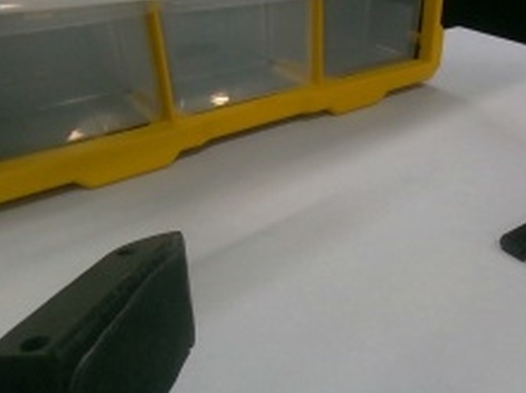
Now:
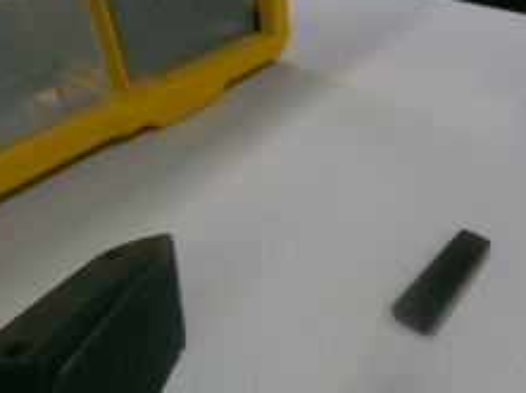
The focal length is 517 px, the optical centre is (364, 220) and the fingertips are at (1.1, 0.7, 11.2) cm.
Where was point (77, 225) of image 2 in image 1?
[275, 161]
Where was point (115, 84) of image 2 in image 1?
[313, 76]
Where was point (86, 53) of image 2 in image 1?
[296, 54]
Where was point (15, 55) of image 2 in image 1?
[245, 52]
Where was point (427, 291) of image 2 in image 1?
out of view
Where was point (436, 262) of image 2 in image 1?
out of view
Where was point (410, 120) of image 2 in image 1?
out of view
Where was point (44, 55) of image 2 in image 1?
[263, 54]
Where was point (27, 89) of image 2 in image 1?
[250, 74]
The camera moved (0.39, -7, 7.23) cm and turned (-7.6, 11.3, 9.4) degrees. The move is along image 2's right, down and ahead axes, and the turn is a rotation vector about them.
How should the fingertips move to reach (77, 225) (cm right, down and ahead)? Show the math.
Match in image 1: (275, 161)
Lens distortion: small
With the camera's turn undone = (275, 161) rotated by (7.6, -11.3, -9.4) degrees = (146, 110)
Parallax in y = 110 - 225 = -115 px
Pixels from centre = 110 - 220 = -110 px
Depth = (focal length · move down - pixels from centre · move ahead) / parallax = (517 · (-7) - (-110) · 7.23) / (-115) = (-3619 - (-795.3)) / (-115) = -2823.7 / (-115) = 24.6 cm
Right of the camera = (x - centre x) · depth / focal length = (77 - 364) · 24.6 / 517 = -13.7 cm
Down from the camera = (y - centre y) · depth / focal length = (225 - 220) · 24.6 / 517 = 0.2 cm
From the fingertips = (right, down, depth) - fingertips = (-13.7, 0.2, 24.6) - (1.1, 0.7, 11.2) = (-14.8, -0.5, 13.4) cm
Between the fingers? no
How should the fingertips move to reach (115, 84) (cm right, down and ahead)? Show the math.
Match in image 1: (313, 76)
Lens distortion: small
With the camera's turn undone = (313, 76) rotated by (7.6, -11.3, -9.4) degrees = (170, 11)
Parallax in y = 11 - 84 = -73 px
Pixels from centre = 11 - 220 = -209 px
Depth = (focal length · move down - pixels from centre · move ahead) / parallax = (517 · (-7) - (-209) · 7.23) / (-73) = (-3619 - (-1511.07)) / (-73) = -2107.93 / (-73) = 28.9 cm
Right of the camera = (x - centre x) · depth / focal length = (115 - 364) · 28.9 / 517 = -13.9 cm
Down from the camera = (y - centre y) · depth / focal length = (84 - 220) · 28.9 / 517 = -7.6 cm
From the fingertips = (right, down, depth) - fingertips = (-13.9, -7.6, 28.9) - (1.1, 0.7, 11.2) = (-15.0, -8.3, 17.7) cm
Between the fingers? no
